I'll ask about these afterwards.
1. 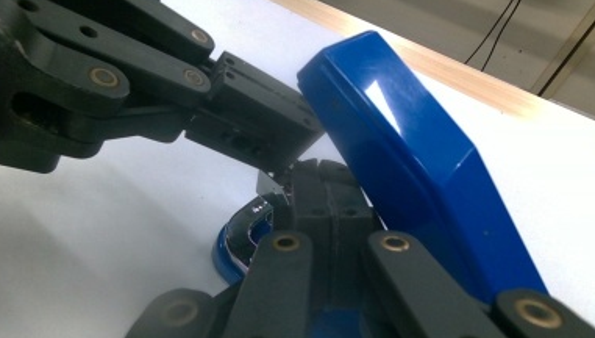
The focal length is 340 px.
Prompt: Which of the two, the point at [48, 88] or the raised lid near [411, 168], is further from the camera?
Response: raised lid near [411, 168]

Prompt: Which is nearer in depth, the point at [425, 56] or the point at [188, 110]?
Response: point at [188, 110]

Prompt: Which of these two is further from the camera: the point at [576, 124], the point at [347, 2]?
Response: point at [347, 2]

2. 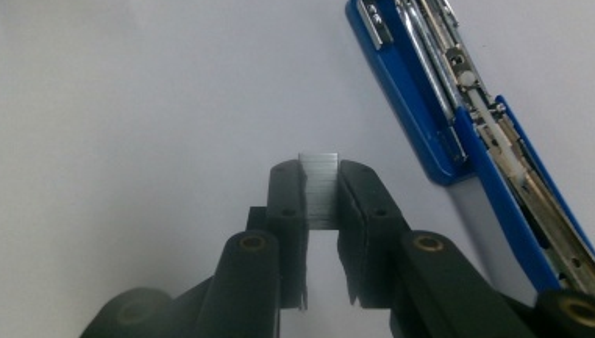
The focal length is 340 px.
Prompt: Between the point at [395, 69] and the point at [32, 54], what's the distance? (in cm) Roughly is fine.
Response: 21

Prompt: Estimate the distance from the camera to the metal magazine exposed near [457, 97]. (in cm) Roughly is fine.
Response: 17

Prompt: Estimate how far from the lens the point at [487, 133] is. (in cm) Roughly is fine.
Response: 16

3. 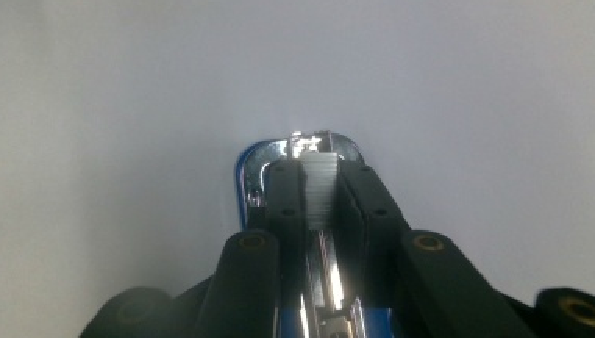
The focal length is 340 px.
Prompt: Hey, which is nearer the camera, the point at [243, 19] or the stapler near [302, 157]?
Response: stapler near [302, 157]

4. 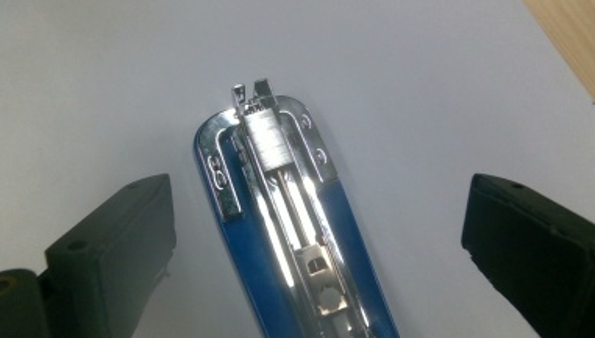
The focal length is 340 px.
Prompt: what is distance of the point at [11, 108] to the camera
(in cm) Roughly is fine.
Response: 16

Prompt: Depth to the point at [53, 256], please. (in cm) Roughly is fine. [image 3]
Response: 14

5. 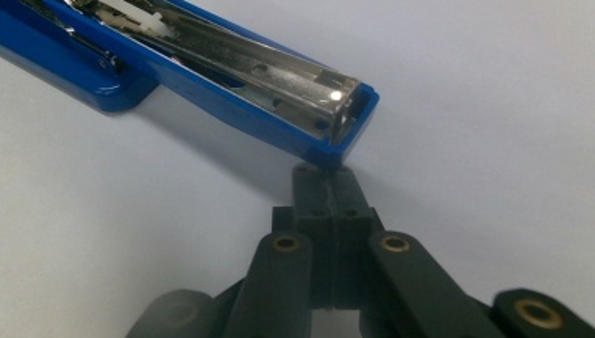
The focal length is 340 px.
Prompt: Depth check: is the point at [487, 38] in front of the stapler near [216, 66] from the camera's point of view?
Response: No.

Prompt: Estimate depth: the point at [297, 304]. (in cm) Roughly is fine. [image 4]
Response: 12

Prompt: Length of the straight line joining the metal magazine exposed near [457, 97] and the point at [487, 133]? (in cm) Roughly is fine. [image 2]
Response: 2

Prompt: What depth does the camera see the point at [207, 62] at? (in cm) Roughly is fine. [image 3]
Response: 16

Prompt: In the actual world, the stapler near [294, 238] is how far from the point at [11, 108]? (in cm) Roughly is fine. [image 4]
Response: 15

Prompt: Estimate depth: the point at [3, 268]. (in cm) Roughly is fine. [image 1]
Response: 12

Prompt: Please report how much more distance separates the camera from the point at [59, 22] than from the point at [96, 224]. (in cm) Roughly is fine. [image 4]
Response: 11

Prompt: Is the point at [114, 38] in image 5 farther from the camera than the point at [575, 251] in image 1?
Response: No.

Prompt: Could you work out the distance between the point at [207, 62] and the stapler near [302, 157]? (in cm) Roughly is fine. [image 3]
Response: 9

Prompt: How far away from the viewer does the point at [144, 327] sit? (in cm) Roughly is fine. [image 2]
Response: 5

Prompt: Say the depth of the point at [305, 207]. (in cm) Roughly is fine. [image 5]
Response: 8

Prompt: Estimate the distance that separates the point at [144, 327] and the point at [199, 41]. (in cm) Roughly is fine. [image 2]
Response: 19

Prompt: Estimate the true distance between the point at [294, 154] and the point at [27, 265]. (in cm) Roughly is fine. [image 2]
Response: 14

